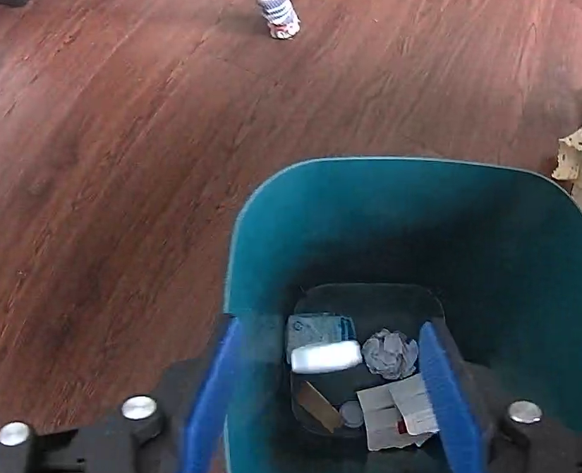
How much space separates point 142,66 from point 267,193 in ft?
1.623

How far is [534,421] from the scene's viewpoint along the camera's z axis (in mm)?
70

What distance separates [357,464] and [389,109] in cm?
45.2

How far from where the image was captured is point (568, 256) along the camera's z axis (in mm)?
242

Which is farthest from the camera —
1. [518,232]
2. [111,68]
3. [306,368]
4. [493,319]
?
[111,68]

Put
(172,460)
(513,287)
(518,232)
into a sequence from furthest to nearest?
1. (513,287)
2. (518,232)
3. (172,460)

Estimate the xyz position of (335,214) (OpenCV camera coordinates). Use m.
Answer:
(0.032, -0.016, 0.315)

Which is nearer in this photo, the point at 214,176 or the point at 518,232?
the point at 518,232

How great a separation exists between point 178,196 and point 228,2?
353mm

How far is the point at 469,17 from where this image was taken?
622mm

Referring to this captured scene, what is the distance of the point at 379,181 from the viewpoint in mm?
265

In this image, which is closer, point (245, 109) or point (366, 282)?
point (366, 282)

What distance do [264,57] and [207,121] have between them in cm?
13.3

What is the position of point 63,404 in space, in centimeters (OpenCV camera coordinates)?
(-30.0, 22.0, 48.0)

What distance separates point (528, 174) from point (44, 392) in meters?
0.592

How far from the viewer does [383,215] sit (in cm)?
31.9

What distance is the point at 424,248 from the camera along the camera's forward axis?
38.9cm

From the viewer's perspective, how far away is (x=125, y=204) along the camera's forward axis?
1.810ft

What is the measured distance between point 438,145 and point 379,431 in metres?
0.373

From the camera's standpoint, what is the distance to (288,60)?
0.605 meters

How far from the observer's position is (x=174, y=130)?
579 mm

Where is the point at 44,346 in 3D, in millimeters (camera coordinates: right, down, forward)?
(-332, 149, 502)

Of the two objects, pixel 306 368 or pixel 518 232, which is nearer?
pixel 518 232
